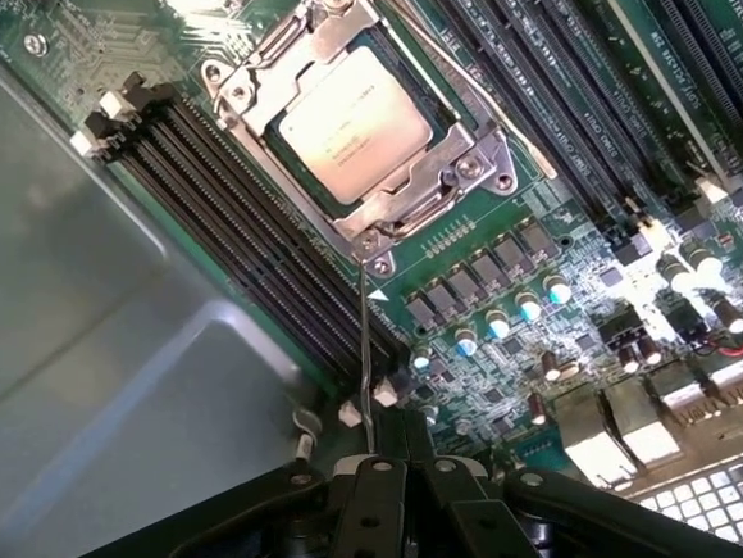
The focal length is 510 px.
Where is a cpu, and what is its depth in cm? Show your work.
Pixel: (352, 123)
Edges: (307, 166), (401, 85)
Apparent size = sqrt((401 - 307)^2 + (166 - 85)^2) = 124 px
Real size: about 4.3 cm
Distance from the camera = focal length * real size / apparent size = 510 * 4.3 / 124 = 17.7 cm
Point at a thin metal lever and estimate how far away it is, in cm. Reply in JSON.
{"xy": [365, 344], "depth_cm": 21.0}
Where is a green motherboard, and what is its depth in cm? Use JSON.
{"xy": [570, 279], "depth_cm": 19.0}
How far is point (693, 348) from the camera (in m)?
0.172
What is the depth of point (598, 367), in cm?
20.4
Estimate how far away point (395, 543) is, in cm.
7.6
